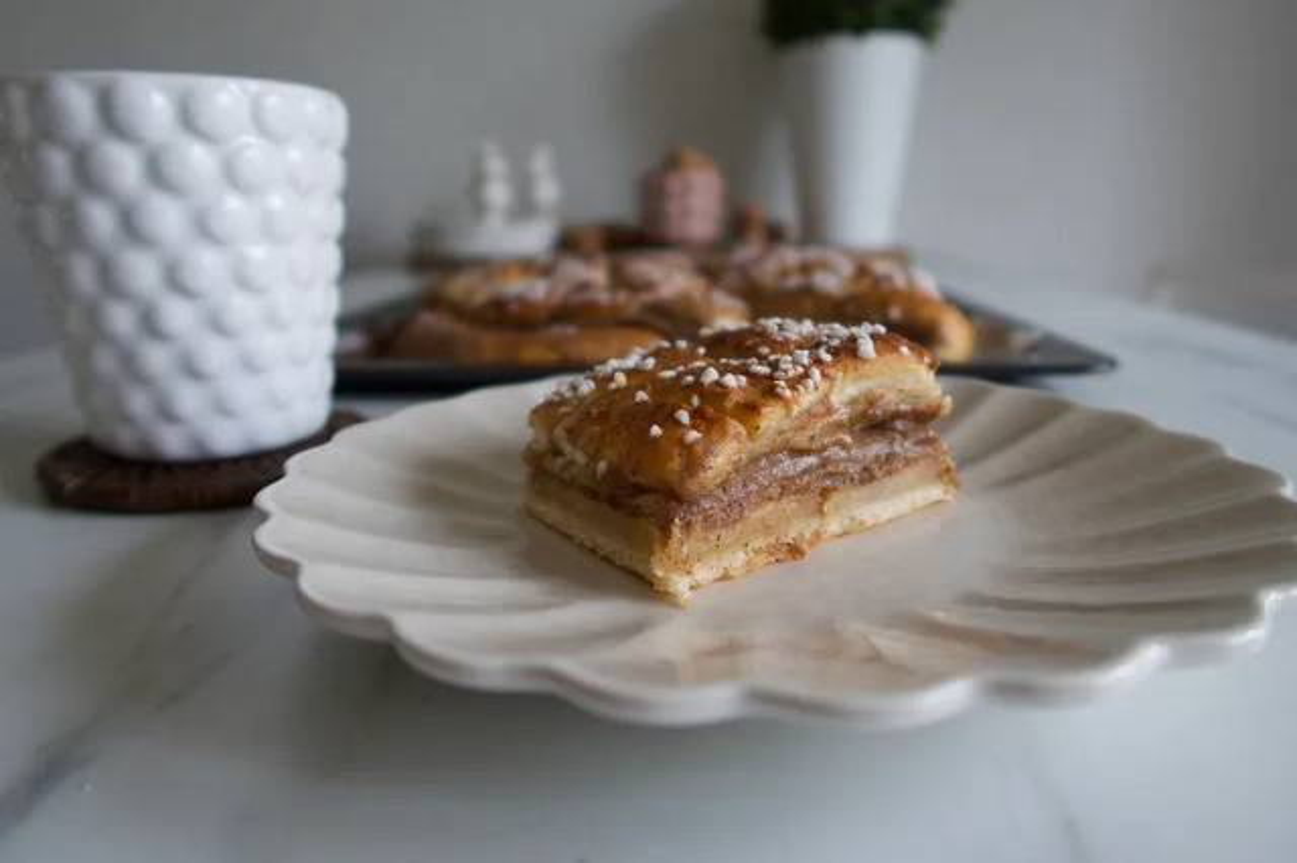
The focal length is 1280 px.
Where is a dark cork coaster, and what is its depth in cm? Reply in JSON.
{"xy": [167, 481], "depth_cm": 37.5}
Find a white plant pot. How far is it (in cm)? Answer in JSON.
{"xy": [852, 132], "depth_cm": 89.0}
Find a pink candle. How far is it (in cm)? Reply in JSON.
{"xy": [683, 201], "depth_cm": 89.0}
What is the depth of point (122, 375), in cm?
37.3
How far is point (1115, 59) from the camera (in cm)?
96.4
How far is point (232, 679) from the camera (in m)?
0.301
